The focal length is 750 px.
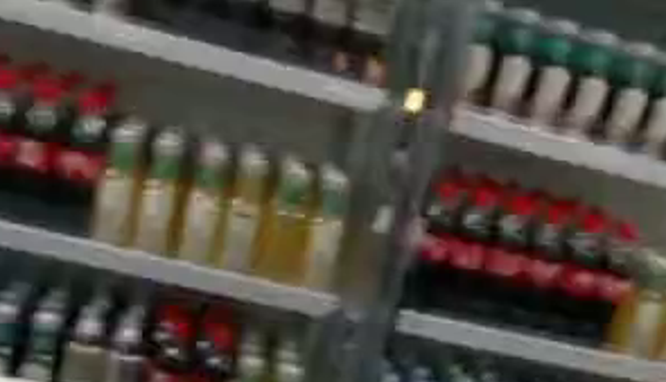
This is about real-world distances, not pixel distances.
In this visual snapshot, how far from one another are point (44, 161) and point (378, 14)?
0.607 m

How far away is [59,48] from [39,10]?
11.26 inches

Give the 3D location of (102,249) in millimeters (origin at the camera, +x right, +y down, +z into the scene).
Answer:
(-378, 96, 1194)

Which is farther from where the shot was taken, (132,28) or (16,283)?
(16,283)

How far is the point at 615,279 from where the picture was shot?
137.7 cm

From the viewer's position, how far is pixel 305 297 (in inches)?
49.40

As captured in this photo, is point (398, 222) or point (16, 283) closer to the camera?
point (398, 222)

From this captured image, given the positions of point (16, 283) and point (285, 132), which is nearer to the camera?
point (16, 283)

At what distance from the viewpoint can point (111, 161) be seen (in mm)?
1219

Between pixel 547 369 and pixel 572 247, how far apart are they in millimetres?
362

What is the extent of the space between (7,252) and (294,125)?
24.21 inches

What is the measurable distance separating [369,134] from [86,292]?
61.5 centimetres

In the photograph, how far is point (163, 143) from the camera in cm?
123.8

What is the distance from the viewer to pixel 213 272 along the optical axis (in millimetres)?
1231

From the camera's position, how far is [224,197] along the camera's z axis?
1.263 m

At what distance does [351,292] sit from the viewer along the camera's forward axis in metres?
1.241

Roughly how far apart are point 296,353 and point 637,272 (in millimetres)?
653

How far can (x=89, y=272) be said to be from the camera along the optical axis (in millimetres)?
1427

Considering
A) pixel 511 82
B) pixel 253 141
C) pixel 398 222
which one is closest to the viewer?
pixel 398 222

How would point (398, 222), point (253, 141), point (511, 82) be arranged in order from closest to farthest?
1. point (398, 222)
2. point (511, 82)
3. point (253, 141)

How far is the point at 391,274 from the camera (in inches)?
46.66

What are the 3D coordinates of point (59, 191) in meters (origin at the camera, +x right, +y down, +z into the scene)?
(-0.457, 0.000, 1.220)

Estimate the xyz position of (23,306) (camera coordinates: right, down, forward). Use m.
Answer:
(-0.540, 0.200, 1.256)
